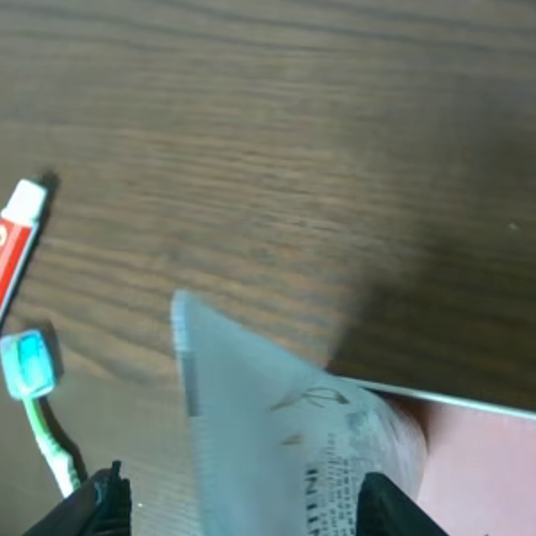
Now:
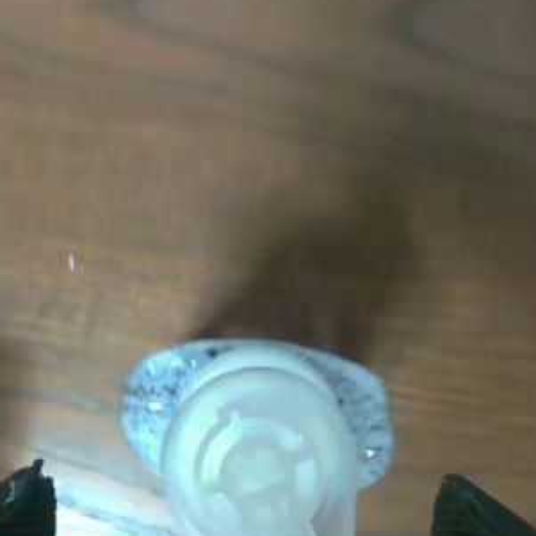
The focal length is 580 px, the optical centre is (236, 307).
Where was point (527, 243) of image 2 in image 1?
out of view
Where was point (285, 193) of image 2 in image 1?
out of view
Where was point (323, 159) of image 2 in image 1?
out of view
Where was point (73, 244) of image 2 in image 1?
out of view
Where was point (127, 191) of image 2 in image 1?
out of view
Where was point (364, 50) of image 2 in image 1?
out of view
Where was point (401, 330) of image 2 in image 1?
out of view
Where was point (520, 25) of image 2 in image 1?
out of view
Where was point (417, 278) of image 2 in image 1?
out of view
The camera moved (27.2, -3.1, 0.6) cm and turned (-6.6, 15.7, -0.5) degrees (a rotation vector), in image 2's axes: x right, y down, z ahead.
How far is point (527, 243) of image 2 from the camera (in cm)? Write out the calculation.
Same point in image 1: out of view, so can't triangulate
Estimated depth ≈ 26.1 cm
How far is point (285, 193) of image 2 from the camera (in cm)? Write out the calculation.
Same point in image 1: out of view, so can't triangulate
Estimated depth ≈ 26.6 cm
